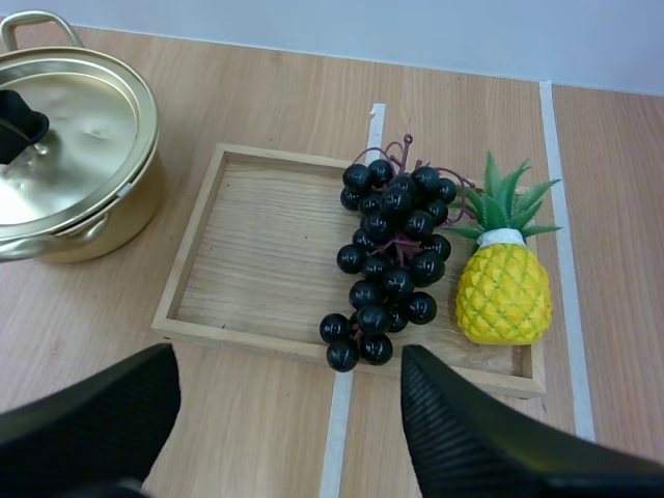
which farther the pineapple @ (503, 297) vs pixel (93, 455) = the pineapple @ (503, 297)
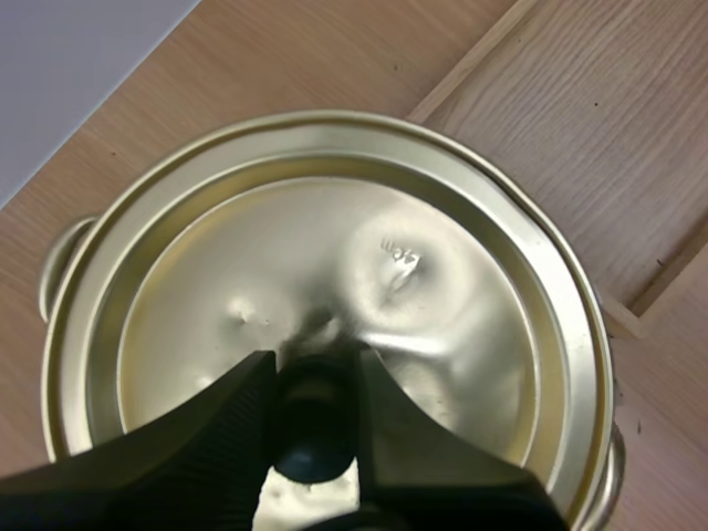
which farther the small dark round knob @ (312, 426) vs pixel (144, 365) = pixel (144, 365)
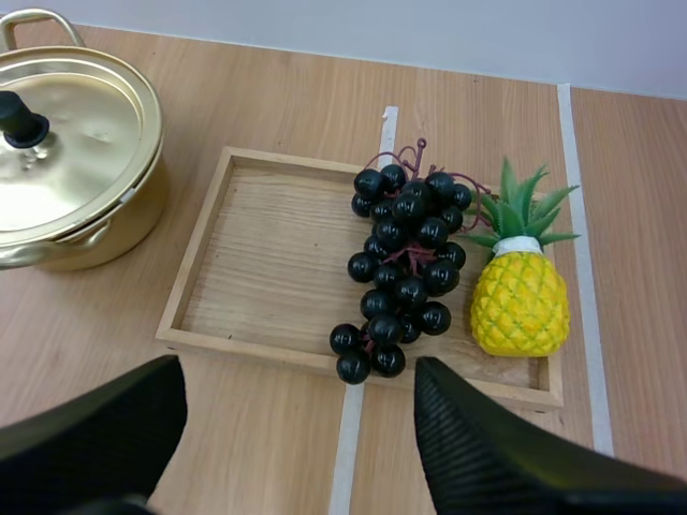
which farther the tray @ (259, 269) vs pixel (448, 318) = the tray @ (259, 269)
